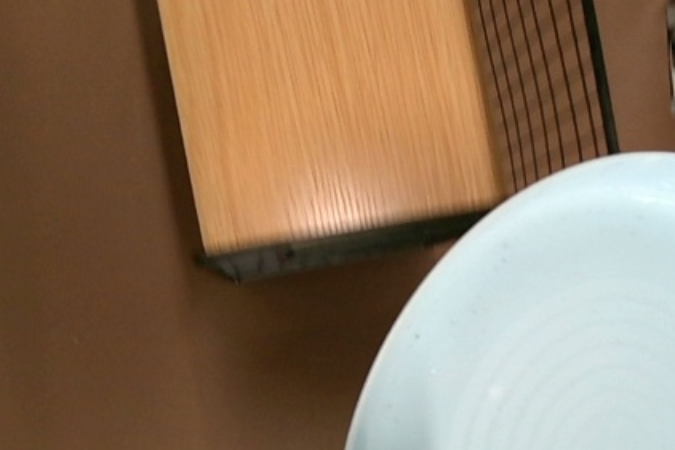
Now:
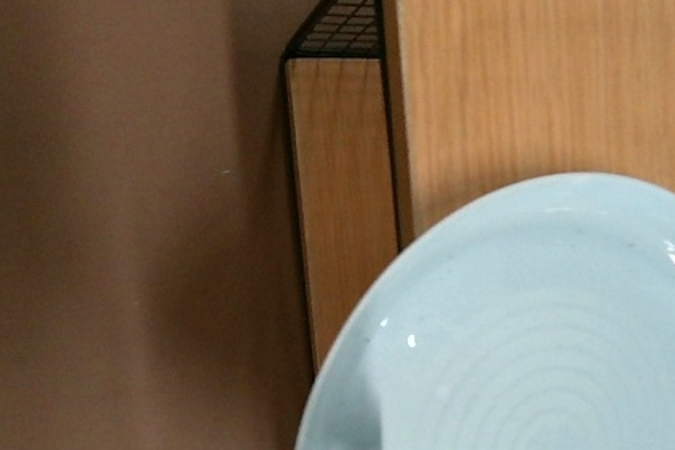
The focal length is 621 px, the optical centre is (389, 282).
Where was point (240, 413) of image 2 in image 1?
[128, 128]
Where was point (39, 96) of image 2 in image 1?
out of view
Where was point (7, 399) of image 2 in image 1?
out of view
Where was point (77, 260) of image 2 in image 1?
out of view
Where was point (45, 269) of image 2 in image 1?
out of view
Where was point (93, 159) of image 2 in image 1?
out of view
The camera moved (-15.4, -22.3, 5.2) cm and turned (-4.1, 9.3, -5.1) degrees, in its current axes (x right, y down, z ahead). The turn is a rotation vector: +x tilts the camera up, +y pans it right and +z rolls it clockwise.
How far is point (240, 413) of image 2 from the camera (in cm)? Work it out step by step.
In image 1: (128, 128)
Lens distortion: small
Without the rotation = (128, 128) rotated by (4.1, -9.3, 5.1) degrees = (11, 34)
Parallax in y = 34 - 413 = -379 px
Pixels from centre = 34 - 282 = -248 px
Depth = (focal length * move down - pixels from centre * move ahead) / parallax = (621 * (-22.3) - (-248) * 5.2) / (-379) = (-13848.3 - (-1289.6)) / (-379) = -12558.7 / (-379) = 33.1 cm
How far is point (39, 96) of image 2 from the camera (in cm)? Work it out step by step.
In image 1: out of view, so can't triangulate
Depth ≈ 28.4 cm
